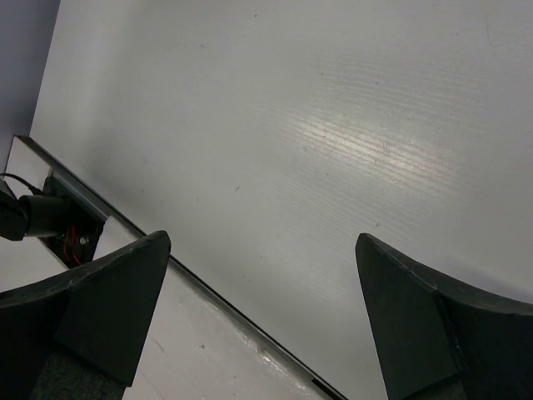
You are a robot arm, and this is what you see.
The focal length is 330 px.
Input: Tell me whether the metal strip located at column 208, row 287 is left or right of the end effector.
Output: left
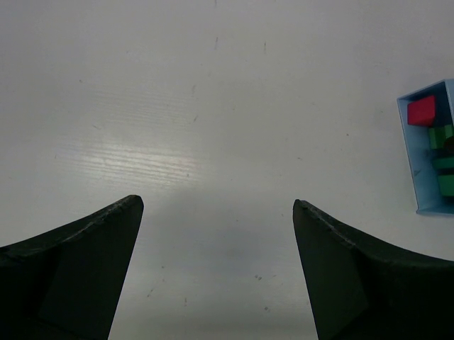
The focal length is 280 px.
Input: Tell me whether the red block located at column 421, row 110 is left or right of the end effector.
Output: right
